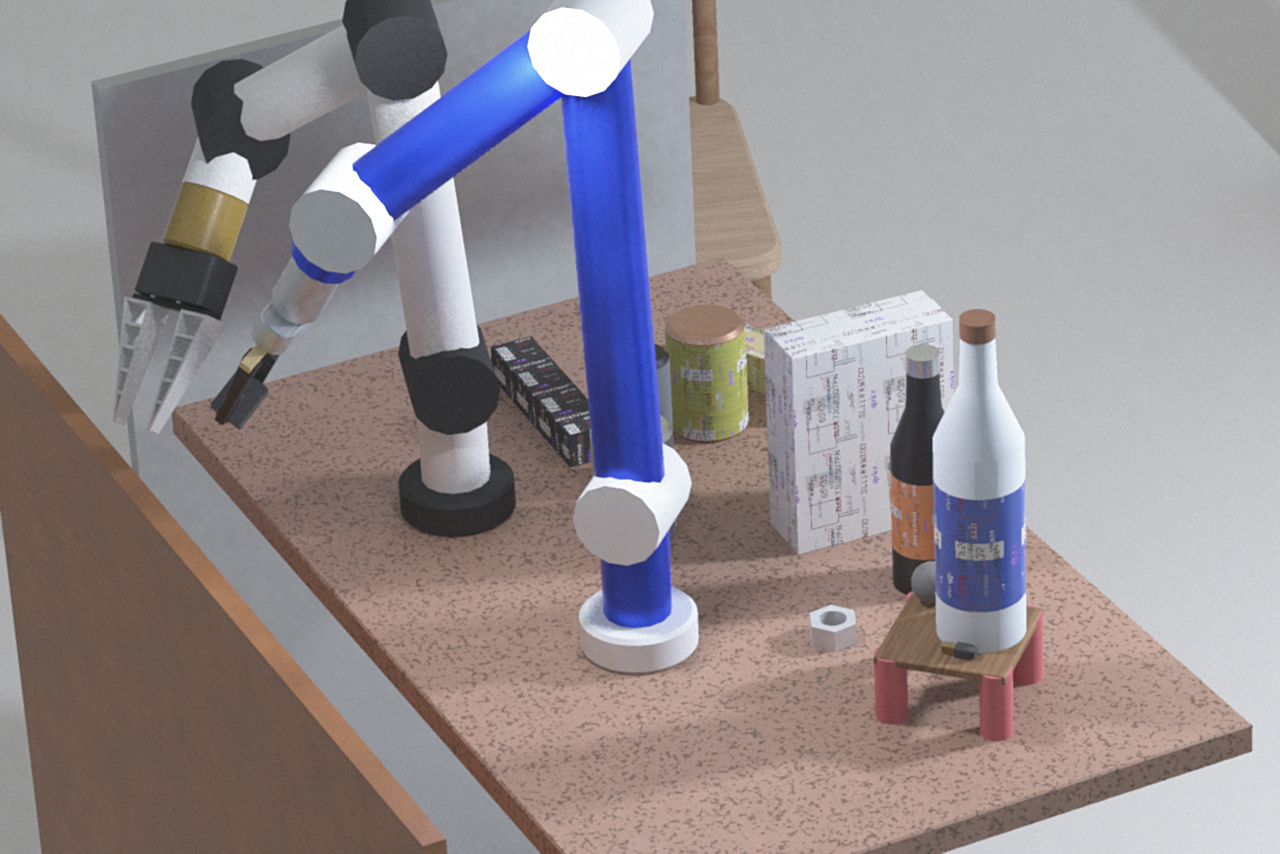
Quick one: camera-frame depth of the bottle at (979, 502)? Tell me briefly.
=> Somewhere near 14.3 ft.
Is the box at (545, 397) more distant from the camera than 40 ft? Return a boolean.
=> false
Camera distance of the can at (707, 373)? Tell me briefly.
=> 15.9 ft or so.
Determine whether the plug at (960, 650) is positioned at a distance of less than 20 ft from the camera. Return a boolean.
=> true
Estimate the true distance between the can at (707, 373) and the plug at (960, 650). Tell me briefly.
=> Looks like 1.7 ft.
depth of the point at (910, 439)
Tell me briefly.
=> It's 15.0 ft away.
